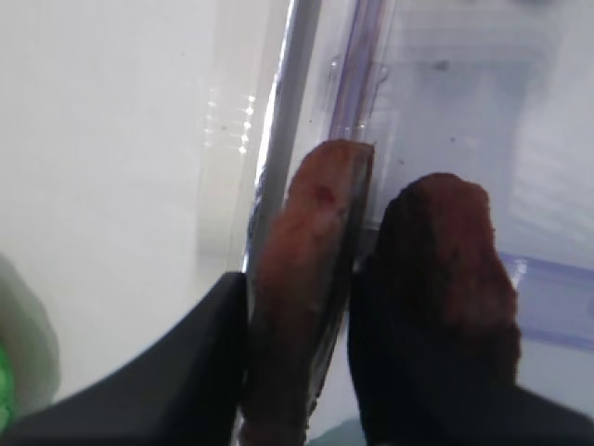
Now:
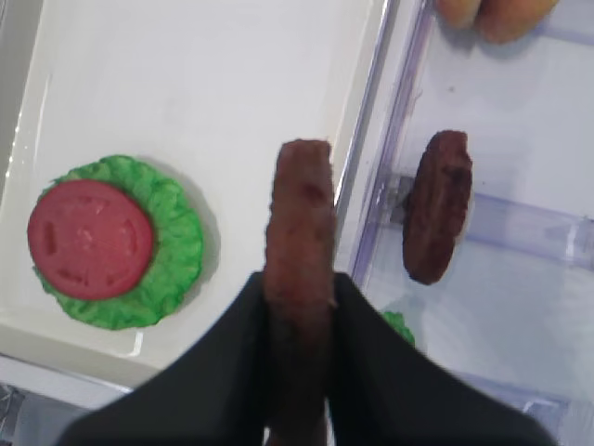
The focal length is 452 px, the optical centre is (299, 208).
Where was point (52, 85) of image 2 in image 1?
out of view
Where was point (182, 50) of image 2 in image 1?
out of view
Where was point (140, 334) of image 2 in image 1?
out of view
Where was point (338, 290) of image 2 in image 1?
on the gripper
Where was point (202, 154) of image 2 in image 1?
[3, 203]
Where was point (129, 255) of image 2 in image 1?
out of view
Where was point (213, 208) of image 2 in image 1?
[37, 293]
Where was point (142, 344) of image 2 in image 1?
out of view
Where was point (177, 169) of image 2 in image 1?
out of view
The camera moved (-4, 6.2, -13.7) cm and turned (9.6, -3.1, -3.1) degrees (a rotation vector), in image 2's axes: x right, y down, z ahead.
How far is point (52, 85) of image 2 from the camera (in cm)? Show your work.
Same point in image 1: out of view, so can't triangulate
Depth ≈ 33.2 cm
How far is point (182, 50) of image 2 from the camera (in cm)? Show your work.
Same point in image 1: out of view, so can't triangulate
Depth ≈ 32.3 cm
